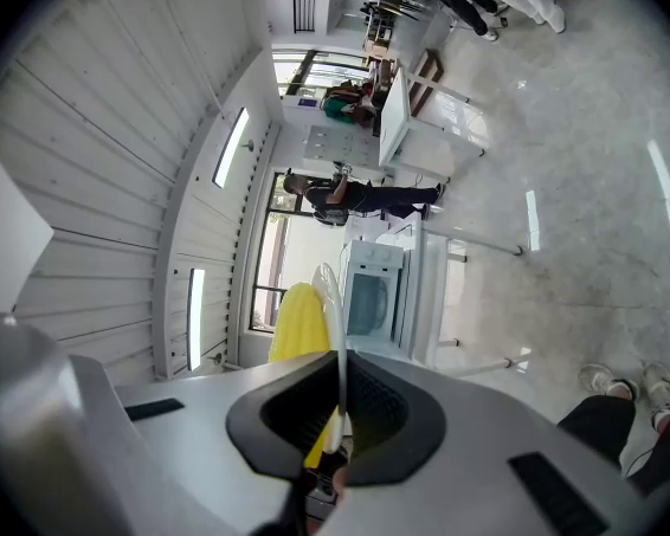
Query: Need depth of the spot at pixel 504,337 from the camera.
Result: 83.1 cm
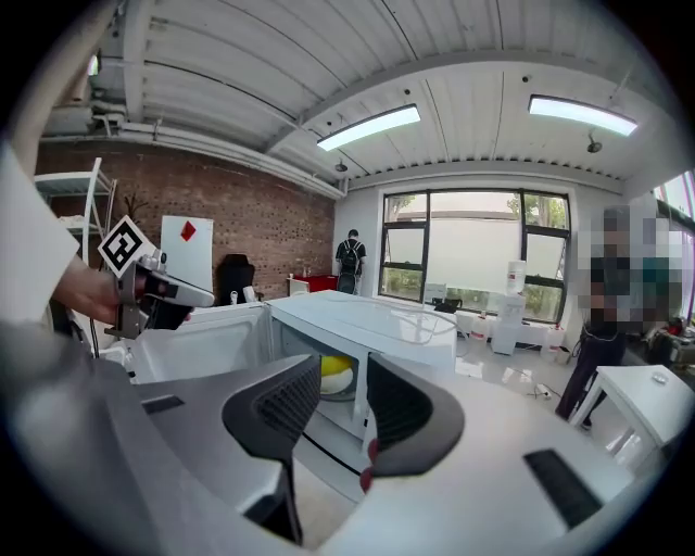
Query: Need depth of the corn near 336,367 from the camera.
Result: 44.4 cm
